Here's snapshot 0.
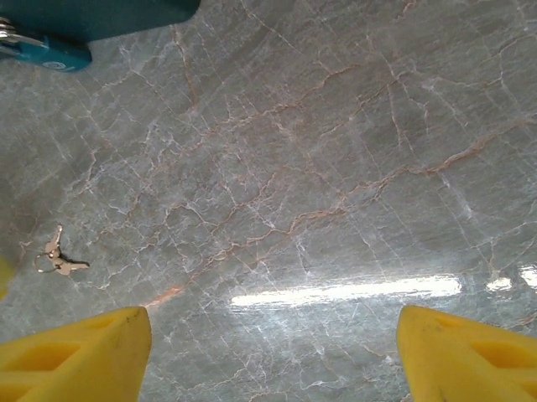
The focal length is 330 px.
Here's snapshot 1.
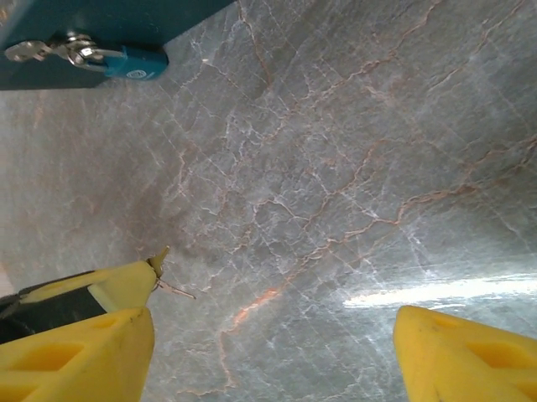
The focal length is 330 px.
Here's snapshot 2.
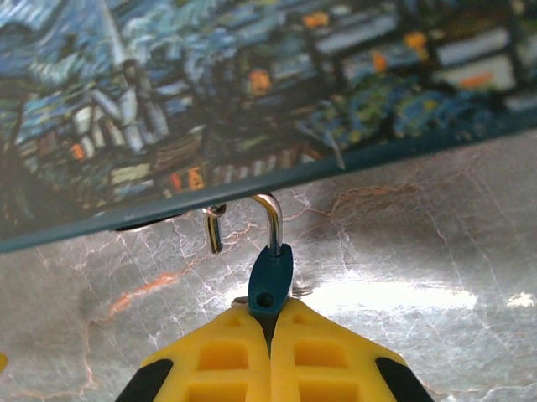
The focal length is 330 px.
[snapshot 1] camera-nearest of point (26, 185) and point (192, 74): Point (192, 74).
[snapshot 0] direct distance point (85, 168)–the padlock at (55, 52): 67 millimeters.
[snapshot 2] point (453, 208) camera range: 106 millimeters.
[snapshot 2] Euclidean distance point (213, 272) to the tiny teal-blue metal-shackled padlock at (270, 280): 64 millimeters.
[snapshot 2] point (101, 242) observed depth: 167 millimeters.
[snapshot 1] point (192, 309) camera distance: 240 millimeters.
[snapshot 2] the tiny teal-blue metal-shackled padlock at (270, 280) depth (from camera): 88 millimeters.
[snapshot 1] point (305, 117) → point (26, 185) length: 371 millimeters.
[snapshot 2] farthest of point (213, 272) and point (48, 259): Point (48, 259).
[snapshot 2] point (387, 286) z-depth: 119 millimeters.
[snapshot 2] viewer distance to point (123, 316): 173 millimeters.
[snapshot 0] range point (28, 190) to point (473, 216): 267 millimeters.
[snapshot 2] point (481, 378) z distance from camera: 115 millimeters.
